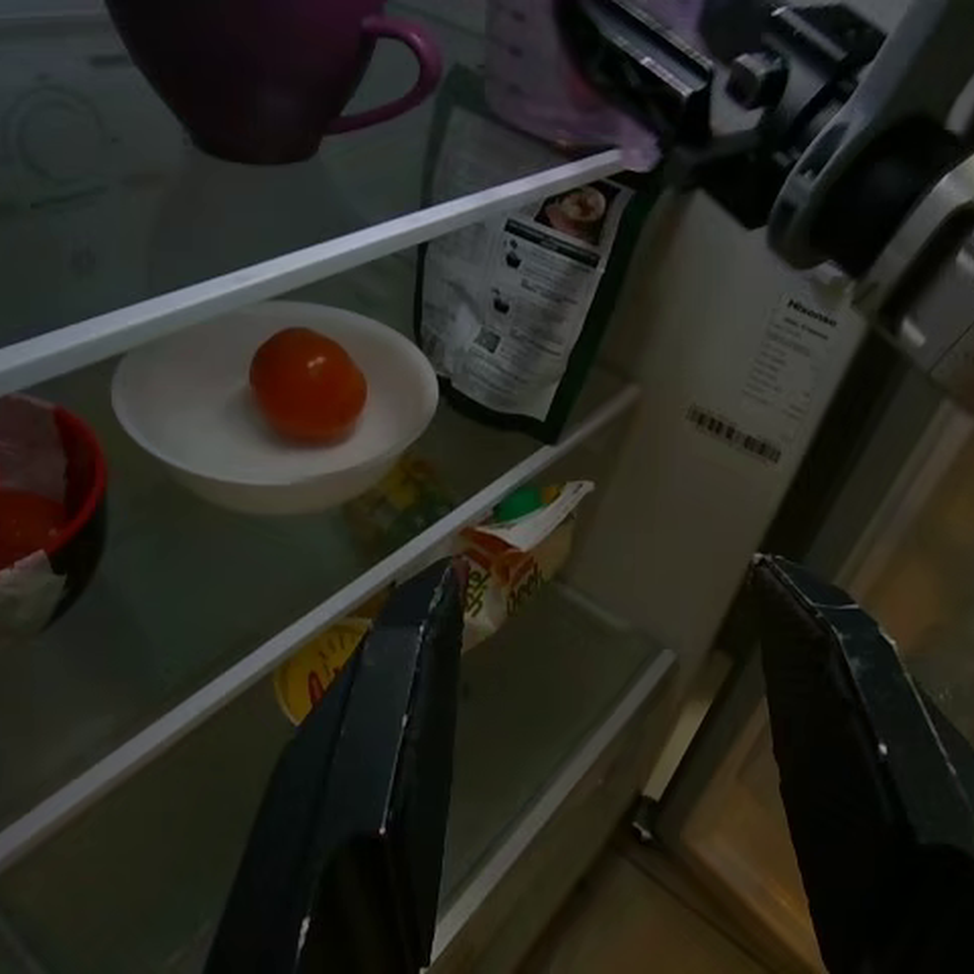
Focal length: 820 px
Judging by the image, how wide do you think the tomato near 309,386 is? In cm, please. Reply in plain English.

A grasp on the tomato near 309,386 requires a jaw opening of about 6.3cm.

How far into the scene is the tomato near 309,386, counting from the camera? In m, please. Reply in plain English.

The tomato near 309,386 lies at roughly 0.432m from the camera.

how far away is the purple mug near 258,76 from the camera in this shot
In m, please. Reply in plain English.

The depth of the purple mug near 258,76 is 0.282m.

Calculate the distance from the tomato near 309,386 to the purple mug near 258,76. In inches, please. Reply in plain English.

The actual distance between the tomato near 309,386 and the purple mug near 258,76 is close to 6.9in.

